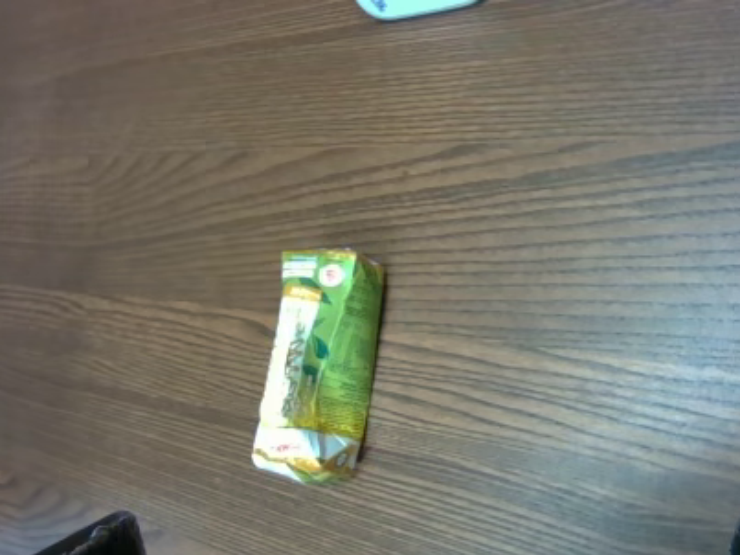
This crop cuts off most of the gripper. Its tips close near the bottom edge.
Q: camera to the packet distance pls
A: 341 mm
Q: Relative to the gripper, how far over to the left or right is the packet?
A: left by 69 mm
